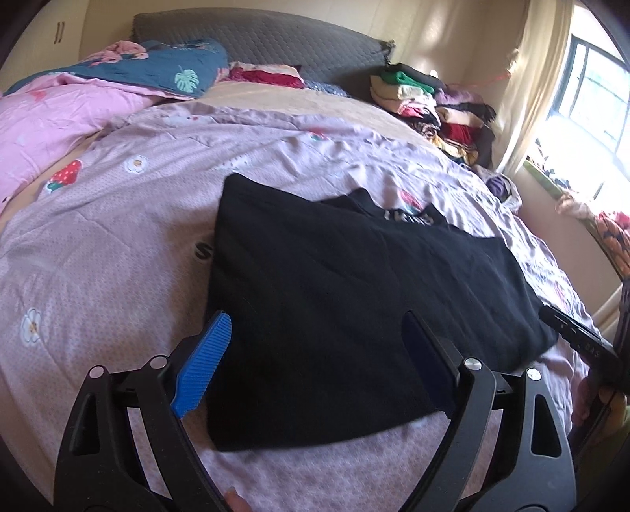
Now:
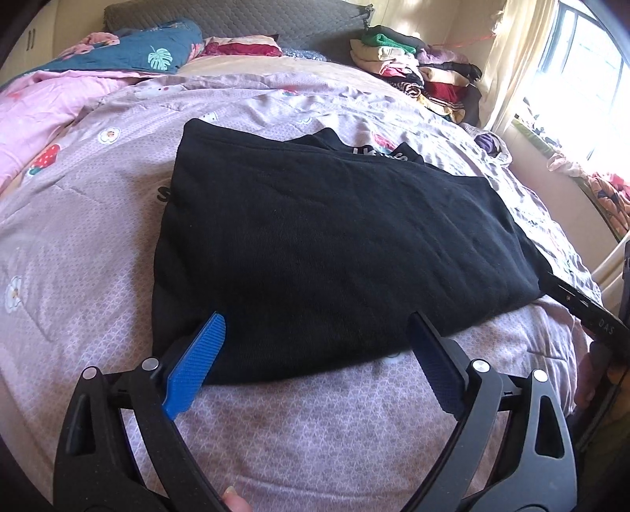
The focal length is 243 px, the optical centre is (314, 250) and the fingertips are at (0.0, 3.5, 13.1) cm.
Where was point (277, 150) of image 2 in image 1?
[319, 217]
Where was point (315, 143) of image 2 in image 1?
[352, 207]
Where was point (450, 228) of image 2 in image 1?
[472, 300]
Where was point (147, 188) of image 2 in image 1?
[184, 241]
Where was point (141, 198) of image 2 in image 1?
[178, 252]
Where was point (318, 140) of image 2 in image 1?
[354, 202]
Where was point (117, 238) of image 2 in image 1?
[154, 295]
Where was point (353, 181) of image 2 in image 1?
[388, 254]
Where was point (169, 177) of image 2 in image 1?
[208, 232]
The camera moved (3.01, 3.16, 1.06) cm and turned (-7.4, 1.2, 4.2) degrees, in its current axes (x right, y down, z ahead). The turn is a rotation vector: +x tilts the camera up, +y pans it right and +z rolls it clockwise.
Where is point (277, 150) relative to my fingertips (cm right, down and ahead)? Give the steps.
Same point in image 1: (319, 217)
Lens distortion: too large to triangulate
Depth by eye ≈ 20.8 cm
Right of the camera ≈ -3.4 cm
Down from the camera ≈ -9.2 cm
Offset = (right, down, depth) - fingertips = (-3.4, -9.2, 20.8) - (0.0, 3.5, 13.1) = (-3.4, -12.7, 7.7) cm
Is that point where the fingertips would close? no
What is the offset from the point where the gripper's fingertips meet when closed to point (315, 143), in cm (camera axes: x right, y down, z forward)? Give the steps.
Same point in image 1: (352, 207)
Lens distortion: small
Without the rotation = (352, 207) rotated by (7.4, -1.2, -4.2) degrees = (343, 171)
Disparity in x = 343 - 315 = 28 px
Pixels from centre = 343 - 314 = 29 px
Depth = (focal length × move right - pixels from centre × move ahead) / disparity = (243 × 3.01 - 29 × 1.06) / 28 = (731.43 - 30.74) / 28 = 700.69 / 28 = 25.0 cm
Right of the camera ≈ 0.2 cm
Down from the camera ≈ -11.8 cm
Offset = (right, down, depth) - fingertips = (0.2, -11.8, 25.0) - (0.0, 3.5, 13.1) = (0.2, -15.3, 11.9) cm
Is that point where the fingertips would close? no
